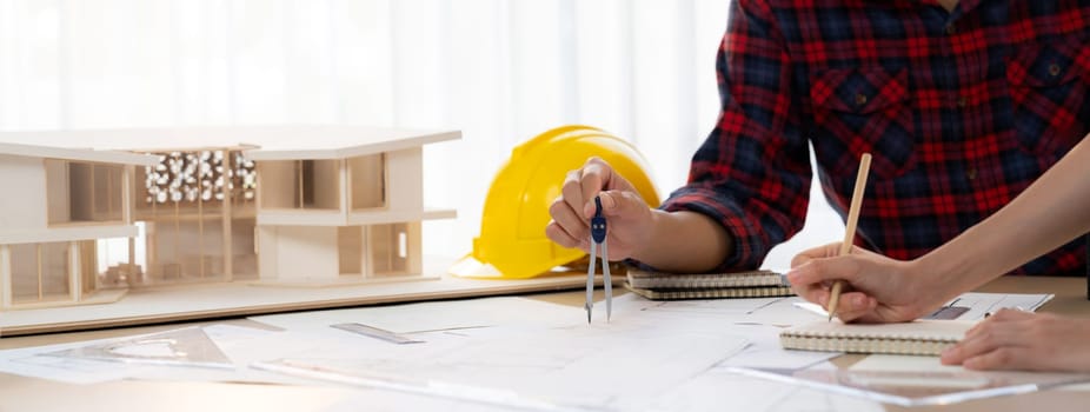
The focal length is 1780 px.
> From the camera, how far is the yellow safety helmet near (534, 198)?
7.3 feet
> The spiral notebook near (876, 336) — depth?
5.4 feet
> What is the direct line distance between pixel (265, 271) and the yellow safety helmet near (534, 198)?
1.1 feet
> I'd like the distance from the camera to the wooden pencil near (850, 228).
5.9 feet
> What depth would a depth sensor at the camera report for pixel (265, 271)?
7.1 feet
